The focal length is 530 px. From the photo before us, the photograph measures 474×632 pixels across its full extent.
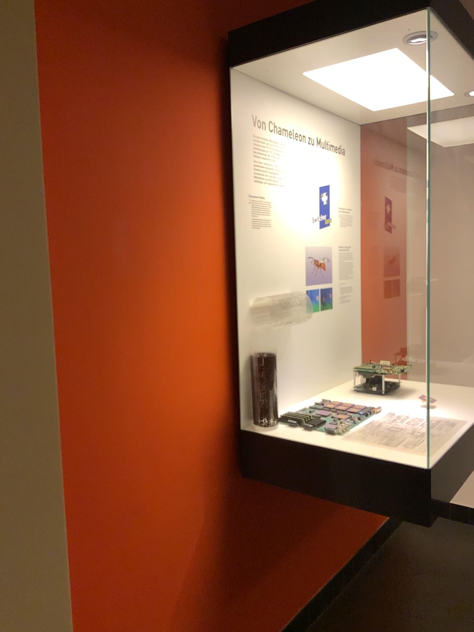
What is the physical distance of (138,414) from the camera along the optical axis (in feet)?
4.36

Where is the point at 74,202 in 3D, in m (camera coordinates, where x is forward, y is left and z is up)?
(1.16, 0.35, 0.23)

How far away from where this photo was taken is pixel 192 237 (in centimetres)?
149

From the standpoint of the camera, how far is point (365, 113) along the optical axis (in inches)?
74.7

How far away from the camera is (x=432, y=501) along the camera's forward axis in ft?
4.52

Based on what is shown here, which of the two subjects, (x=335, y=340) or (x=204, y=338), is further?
(x=335, y=340)

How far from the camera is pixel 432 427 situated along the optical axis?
5.12ft

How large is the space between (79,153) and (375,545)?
2.27 meters

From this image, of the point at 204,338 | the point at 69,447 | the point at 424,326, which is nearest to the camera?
the point at 69,447

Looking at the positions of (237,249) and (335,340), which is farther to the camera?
(335,340)

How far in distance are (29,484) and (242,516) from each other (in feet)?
2.98

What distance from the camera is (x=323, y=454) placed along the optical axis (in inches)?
57.7

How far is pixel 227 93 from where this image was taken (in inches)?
60.8

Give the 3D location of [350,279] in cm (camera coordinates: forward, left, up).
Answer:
(201, -44, 11)

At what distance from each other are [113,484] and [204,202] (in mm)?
797

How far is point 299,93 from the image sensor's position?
1.80 m

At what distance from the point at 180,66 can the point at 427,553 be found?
236cm

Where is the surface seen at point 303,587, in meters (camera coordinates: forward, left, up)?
(2.04, -0.26, -1.08)

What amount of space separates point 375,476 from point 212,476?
49 cm

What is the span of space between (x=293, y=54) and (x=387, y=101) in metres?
0.53

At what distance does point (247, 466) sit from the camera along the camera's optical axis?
168 centimetres

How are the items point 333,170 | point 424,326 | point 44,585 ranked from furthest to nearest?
point 333,170 > point 424,326 > point 44,585

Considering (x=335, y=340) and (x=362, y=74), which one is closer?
(x=362, y=74)
